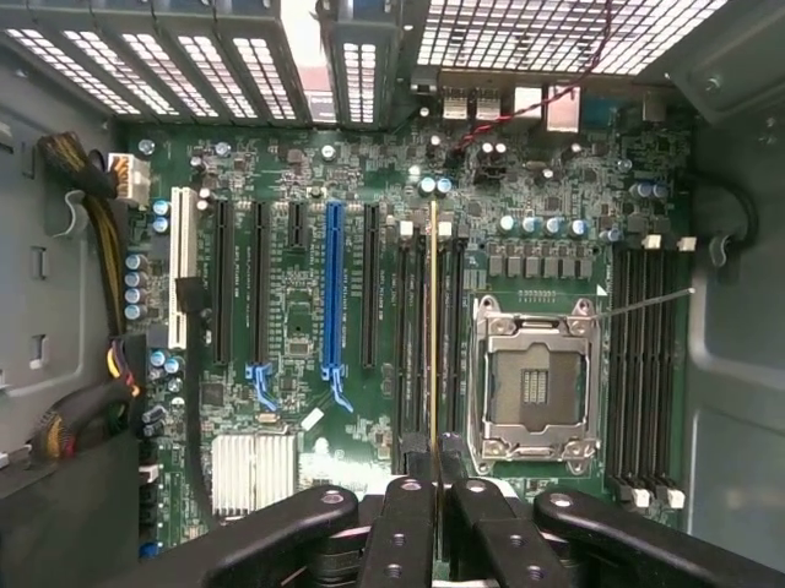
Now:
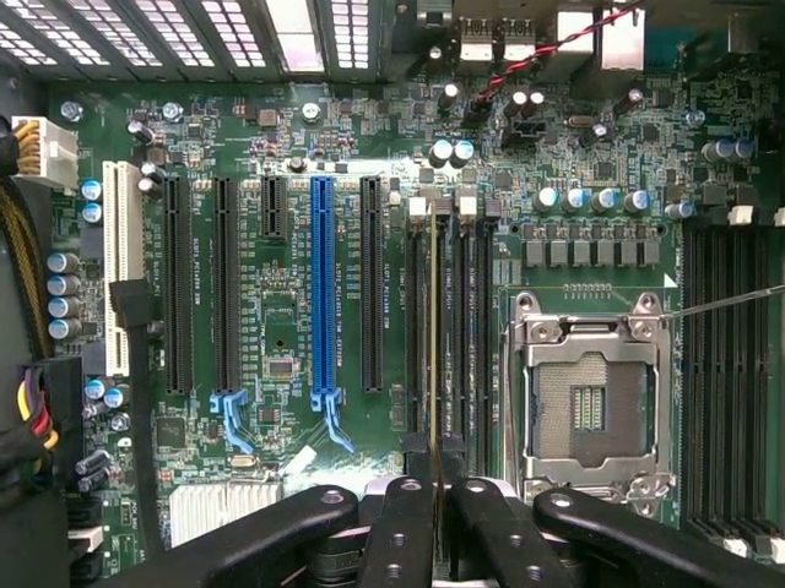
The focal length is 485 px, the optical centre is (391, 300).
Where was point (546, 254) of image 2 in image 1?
[505, 266]
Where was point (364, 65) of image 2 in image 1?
[370, 119]
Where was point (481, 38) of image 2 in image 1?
[459, 102]
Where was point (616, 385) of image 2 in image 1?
[556, 369]
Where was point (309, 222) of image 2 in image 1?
[324, 236]
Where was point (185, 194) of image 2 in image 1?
[231, 212]
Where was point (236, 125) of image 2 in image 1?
[270, 161]
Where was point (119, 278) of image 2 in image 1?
[180, 275]
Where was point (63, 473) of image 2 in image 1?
[133, 420]
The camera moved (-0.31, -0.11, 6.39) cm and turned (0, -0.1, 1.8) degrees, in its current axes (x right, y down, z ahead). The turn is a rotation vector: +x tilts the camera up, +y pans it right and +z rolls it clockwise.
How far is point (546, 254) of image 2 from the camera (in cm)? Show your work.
In image 1: (505, 266)
Lens distortion: small
Corrected for the turn = (505, 266) rotated by (0, 0.1, -1.8) degrees = (505, 262)
Disparity in x = 505 − 546 = -41 px
Pixels from centre = 505 − 391 = 114 px
Depth = (focal length × move right − pixels from centre × move ahead) / disparity = (485 × (-0.31) − 114 × 6.39) / (-41) = (-150.35 − 728.46) / (-41) = -878.81 / (-41) = 21.4 cm
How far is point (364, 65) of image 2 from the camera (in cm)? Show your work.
In image 1: (370, 119)
Lens distortion: small
Corrected for the turn = (370, 119) rotated by (0, 0.1, -1.8) degrees = (365, 120)
Disparity in y = 120 − 65 = 55 px
Pixels from centre = 120 − 300 = -180 px
Depth = (focal length × move down − pixels from centre × move ahead) / disparity = (485 × (-0.11) − (-180) × 6.39) / 55 = (-53.35 − (-1150.2)) / 55 = 1096.85 / 55 = 19.9 cm
